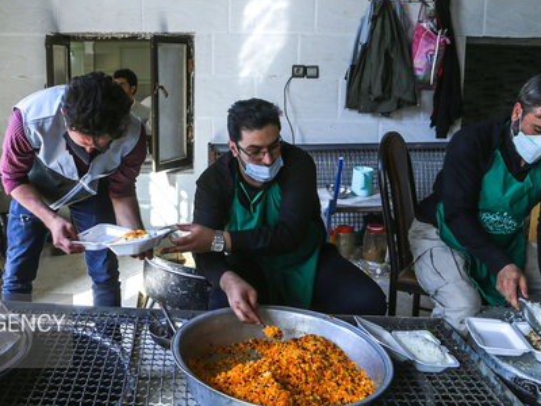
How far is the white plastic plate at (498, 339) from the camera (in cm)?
134.2
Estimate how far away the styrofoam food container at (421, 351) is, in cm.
123.9
